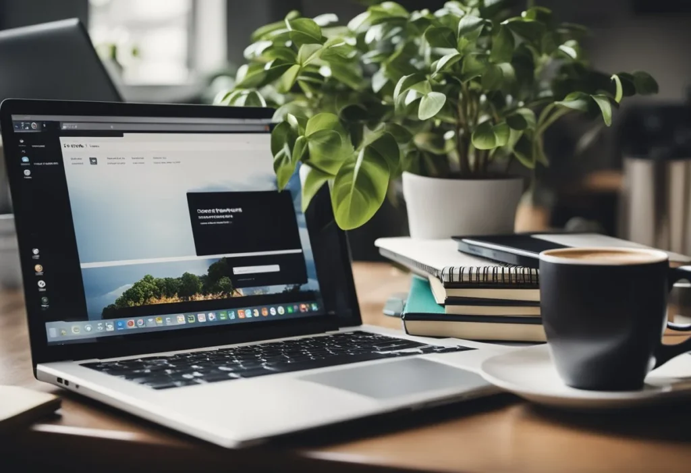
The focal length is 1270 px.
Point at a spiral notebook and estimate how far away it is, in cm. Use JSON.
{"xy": [455, 264], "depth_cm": 94.2}
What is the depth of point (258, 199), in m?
0.974
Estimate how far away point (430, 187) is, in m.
1.070
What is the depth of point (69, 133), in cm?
90.8
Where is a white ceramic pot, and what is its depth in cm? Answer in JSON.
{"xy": [459, 206], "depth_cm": 106.6}
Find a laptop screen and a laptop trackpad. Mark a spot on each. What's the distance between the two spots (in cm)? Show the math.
Laptop screen: at (160, 226), depth ≈ 92.3 cm
Laptop trackpad: at (398, 378), depth ≈ 79.5 cm
Offset across the image ≈ 19.4 cm
Depth offset = 92.3 − 79.5 = 12.8 cm
Straight-line distance = √(offset across the image² + depth offset²) = √(19.4² + 12.8²) = 23.2 cm
